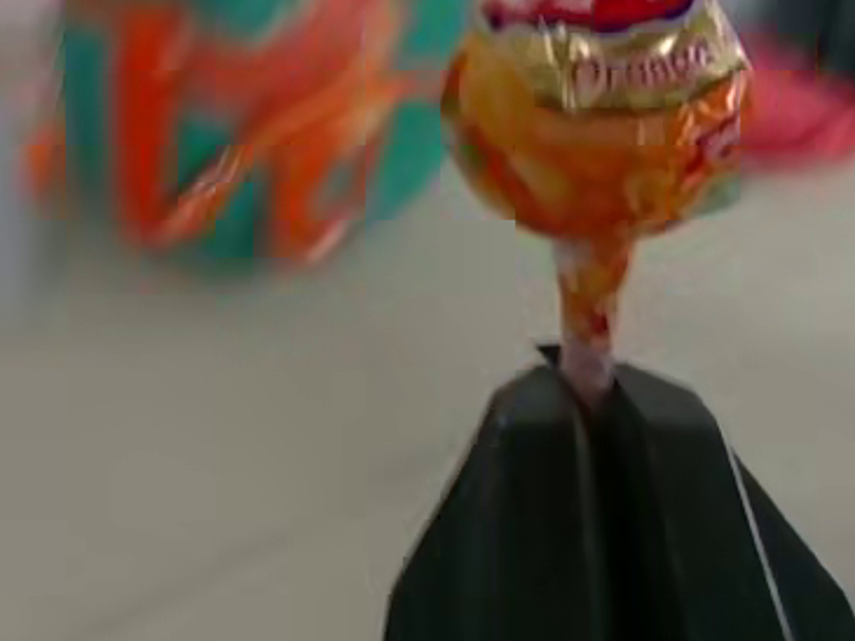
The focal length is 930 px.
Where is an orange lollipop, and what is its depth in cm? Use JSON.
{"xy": [598, 87], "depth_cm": 8.4}
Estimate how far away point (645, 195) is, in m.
0.085
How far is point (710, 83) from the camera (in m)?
0.087
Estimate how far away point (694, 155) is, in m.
0.086
